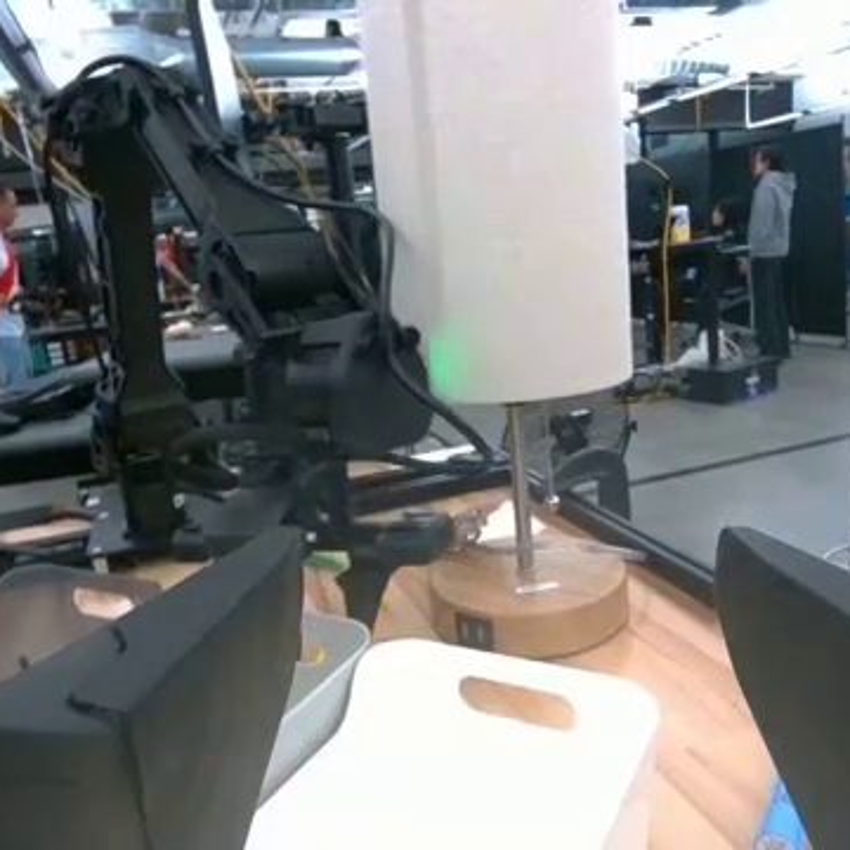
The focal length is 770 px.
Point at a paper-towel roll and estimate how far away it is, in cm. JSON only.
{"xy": [492, 69], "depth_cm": 38.7}
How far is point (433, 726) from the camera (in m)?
0.34
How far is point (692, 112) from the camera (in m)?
5.04
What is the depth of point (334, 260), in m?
0.47
